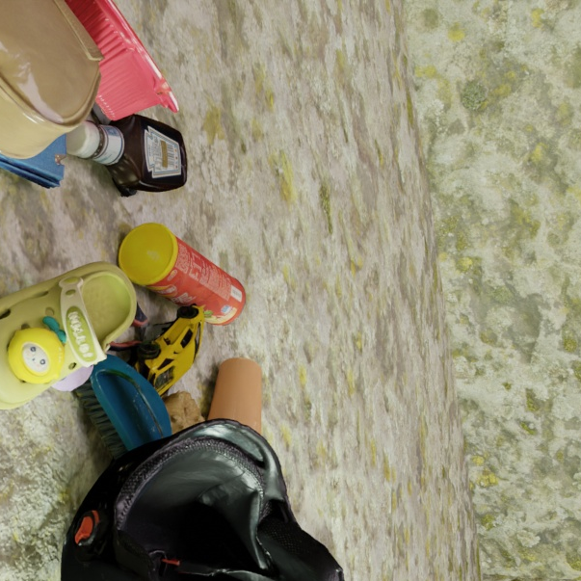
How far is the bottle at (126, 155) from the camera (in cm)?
94.9
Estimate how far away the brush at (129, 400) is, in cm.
90.8
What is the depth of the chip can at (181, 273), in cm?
106.2
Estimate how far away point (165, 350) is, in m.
0.99
